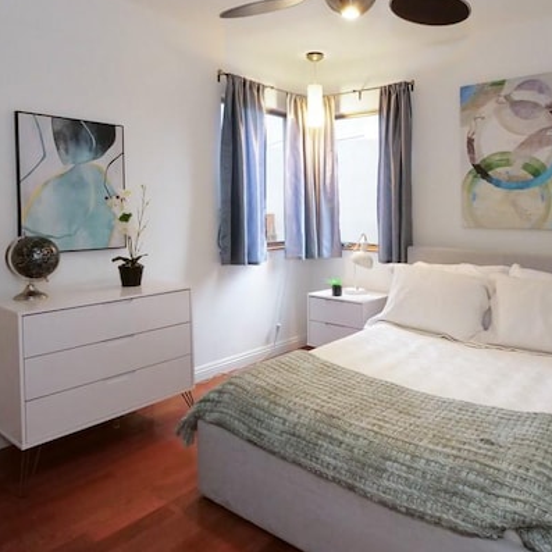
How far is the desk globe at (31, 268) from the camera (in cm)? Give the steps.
Edge pixels: (32, 235), (32, 299)
Actual size: about 32.8 cm
Apparent size = 299 - 235 = 64 px
Focal length: about 470 px
Depth = focal length * actual size / apparent size = 470 * 32.8 / 64 = 240.9 cm
